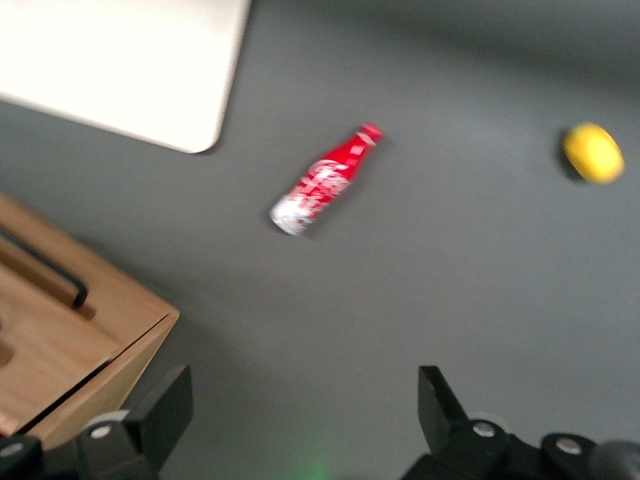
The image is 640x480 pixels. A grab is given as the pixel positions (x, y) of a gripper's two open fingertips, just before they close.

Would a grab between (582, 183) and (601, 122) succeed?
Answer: Yes

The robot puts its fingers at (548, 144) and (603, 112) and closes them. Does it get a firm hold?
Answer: No

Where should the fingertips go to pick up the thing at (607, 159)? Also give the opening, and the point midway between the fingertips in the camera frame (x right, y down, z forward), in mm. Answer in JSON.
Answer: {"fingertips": [[569, 177], [610, 129]], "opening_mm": 81, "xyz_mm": [377, -123, 543]}

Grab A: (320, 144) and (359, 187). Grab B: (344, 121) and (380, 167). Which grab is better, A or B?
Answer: A

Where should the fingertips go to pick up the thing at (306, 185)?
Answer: [[309, 160], [345, 195]]

